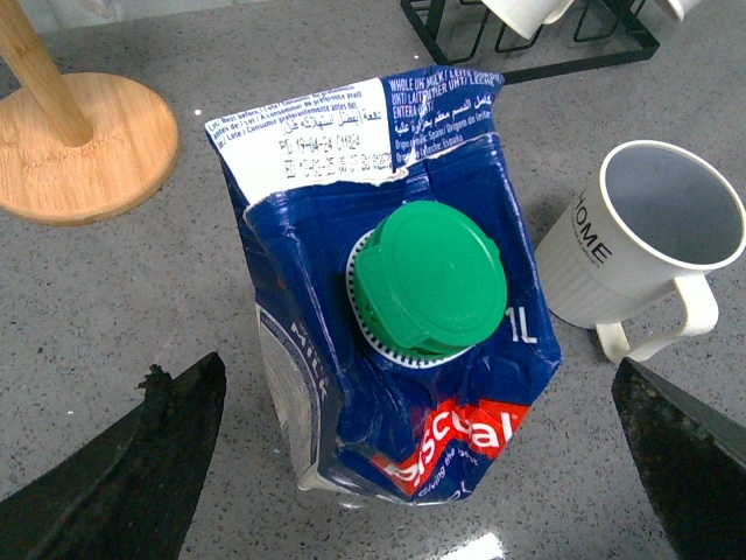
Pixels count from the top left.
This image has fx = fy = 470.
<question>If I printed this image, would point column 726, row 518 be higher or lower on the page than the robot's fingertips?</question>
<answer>Point column 726, row 518 is lower in the image.</answer>
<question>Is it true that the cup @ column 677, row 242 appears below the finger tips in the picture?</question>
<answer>Nope.</answer>
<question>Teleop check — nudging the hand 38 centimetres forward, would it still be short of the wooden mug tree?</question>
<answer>nope</answer>
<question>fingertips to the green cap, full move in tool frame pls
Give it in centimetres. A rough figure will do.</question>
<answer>In the tool frame, the green cap is offset from the fingertips by 0 centimetres to the right, 3 centimetres up and 0 centimetres back.</answer>
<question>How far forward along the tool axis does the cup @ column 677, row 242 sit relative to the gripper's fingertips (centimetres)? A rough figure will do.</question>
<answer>The axial distance from the jaws to the cup @ column 677, row 242 is 18 centimetres.</answer>
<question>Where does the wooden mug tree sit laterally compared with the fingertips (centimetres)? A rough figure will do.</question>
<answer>The sideways correction needed to align the end effector with the wooden mug tree is 21 centimetres to the left.</answer>
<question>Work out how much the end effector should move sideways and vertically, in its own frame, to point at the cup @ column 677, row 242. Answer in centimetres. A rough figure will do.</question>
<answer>The sideways and vertical offset from the gripper's axis to the cup @ column 677, row 242 is 18 centimetres to the right and 5 centimetres down.</answer>
